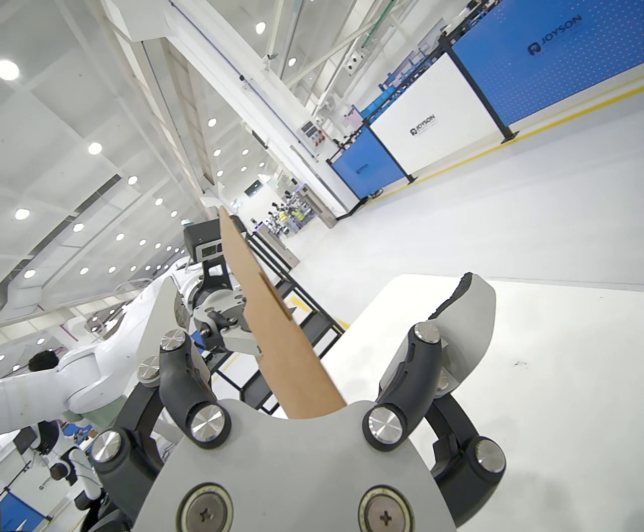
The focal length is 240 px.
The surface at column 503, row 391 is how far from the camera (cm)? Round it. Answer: I'd say 28 cm.
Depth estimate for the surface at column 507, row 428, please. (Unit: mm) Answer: Depth: 249 mm.
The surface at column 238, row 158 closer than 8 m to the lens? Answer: Yes.
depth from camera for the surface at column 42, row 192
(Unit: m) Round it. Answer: Looks like 3.24 m.
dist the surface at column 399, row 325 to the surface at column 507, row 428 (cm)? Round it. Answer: Looks like 27 cm.
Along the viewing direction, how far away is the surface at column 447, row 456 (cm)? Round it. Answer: That's 7 cm.
